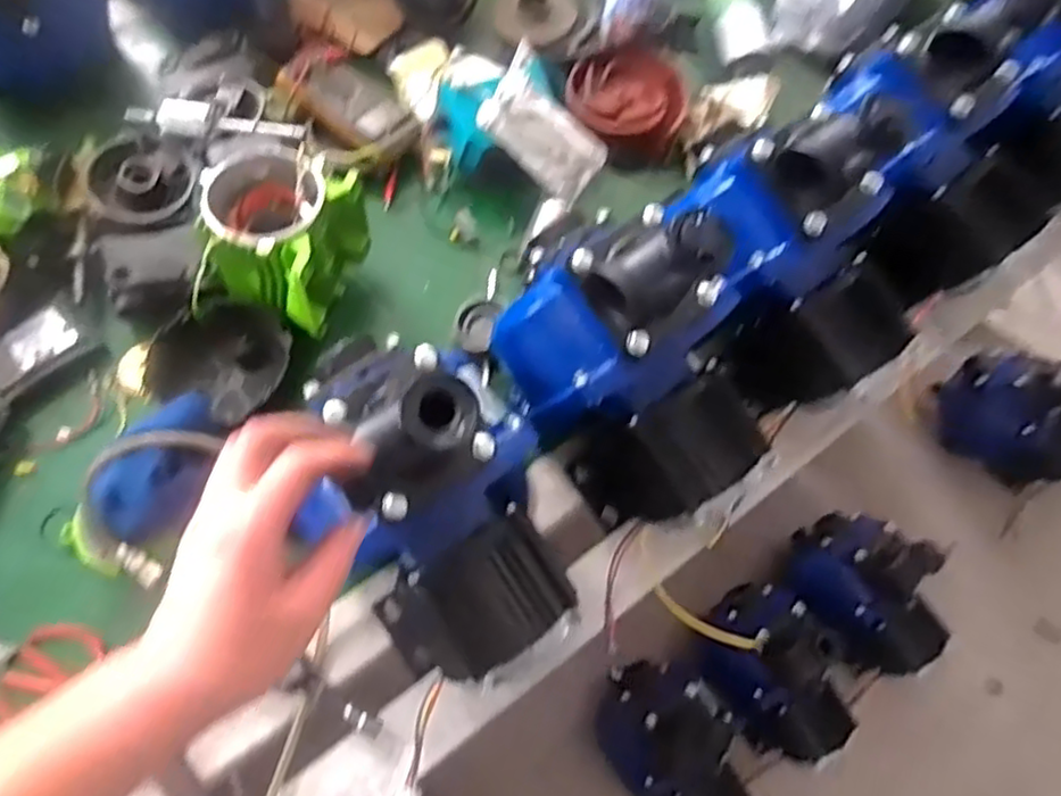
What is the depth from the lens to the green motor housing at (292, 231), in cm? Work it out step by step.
Opposite edges: (305, 153), (306, 335)
Physical span parallel to the image plane ≈ 19.3 cm
Span in the image = √((306 - 305)² + (335 - 153)²) = 182 px
Focal length ≈ 750 px
Depth = focal length × physical span / span in the image = 750 × 19.3 / 182 = 79.5 cm
